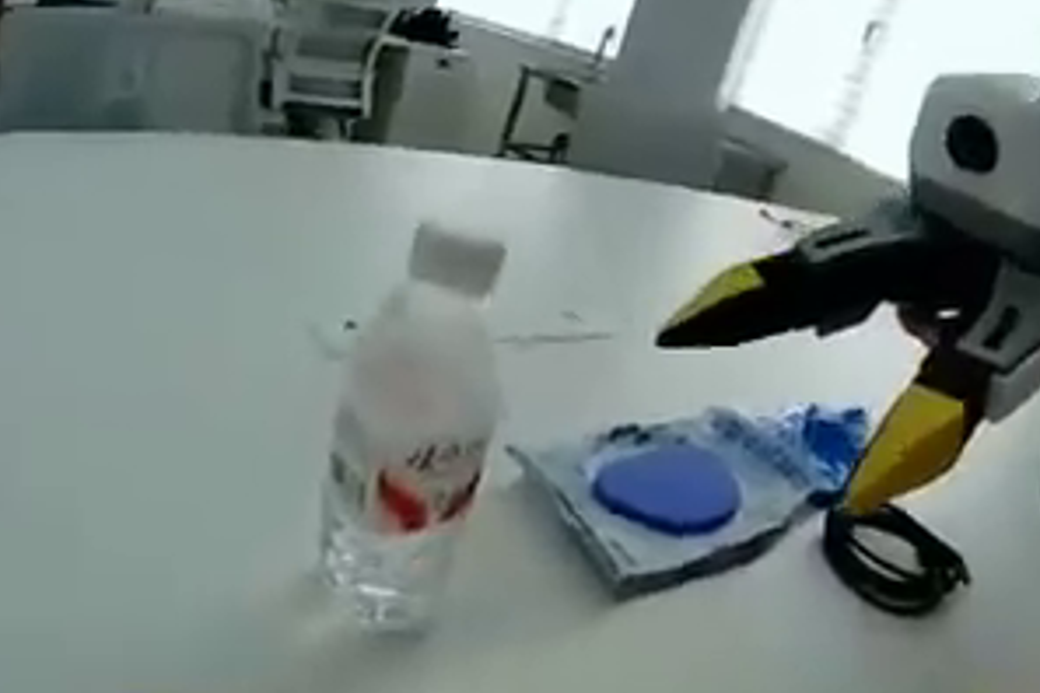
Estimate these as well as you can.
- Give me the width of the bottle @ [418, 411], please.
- approx. 5.7cm
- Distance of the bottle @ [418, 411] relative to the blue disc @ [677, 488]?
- approx. 24.3cm
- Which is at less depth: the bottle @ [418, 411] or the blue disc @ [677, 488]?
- the bottle
